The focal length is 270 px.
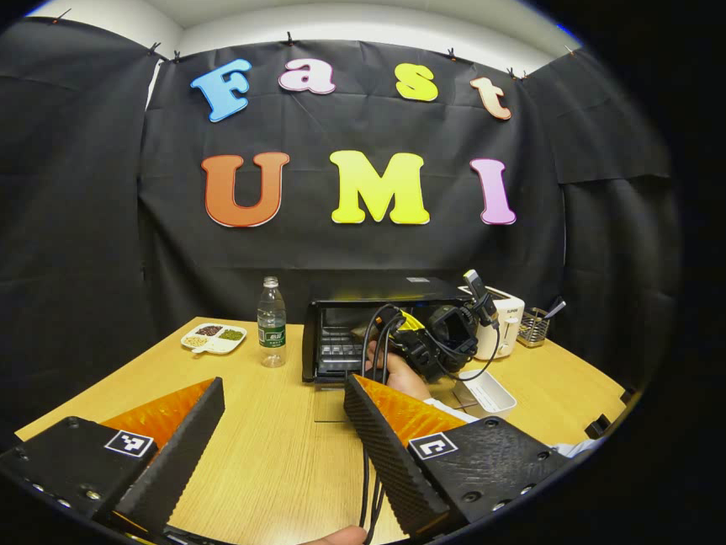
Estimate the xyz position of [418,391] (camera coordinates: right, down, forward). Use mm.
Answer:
(81, 170, 312)

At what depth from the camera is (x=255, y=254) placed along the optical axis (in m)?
0.794

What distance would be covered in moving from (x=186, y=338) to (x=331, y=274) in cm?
48.3

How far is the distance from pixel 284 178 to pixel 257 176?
0.291ft

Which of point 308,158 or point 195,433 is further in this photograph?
point 308,158

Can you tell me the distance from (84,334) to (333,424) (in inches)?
28.16

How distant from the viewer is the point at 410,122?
849 millimetres

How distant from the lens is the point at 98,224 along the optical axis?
0.463 metres

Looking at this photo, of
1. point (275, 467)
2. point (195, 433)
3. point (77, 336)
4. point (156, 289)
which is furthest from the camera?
point (156, 289)

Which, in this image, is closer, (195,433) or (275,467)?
(195,433)

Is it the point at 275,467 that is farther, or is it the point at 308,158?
the point at 308,158

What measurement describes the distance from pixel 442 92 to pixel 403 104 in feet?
0.776

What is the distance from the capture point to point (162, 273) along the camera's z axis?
0.725 m

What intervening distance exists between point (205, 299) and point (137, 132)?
72.7 cm

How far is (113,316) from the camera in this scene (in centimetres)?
53.4

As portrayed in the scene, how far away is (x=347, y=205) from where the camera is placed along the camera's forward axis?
83.6cm

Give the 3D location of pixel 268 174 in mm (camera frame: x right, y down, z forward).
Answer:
(-288, -360, 772)

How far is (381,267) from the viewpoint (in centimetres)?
86.5

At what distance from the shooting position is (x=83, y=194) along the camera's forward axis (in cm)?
39.2

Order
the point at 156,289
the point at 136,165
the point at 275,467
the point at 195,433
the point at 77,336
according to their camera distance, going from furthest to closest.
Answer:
the point at 156,289
the point at 136,165
the point at 77,336
the point at 275,467
the point at 195,433

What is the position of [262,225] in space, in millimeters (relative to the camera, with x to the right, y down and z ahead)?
(-312, -170, 788)

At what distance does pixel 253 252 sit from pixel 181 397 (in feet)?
2.487

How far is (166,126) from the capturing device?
0.619 m
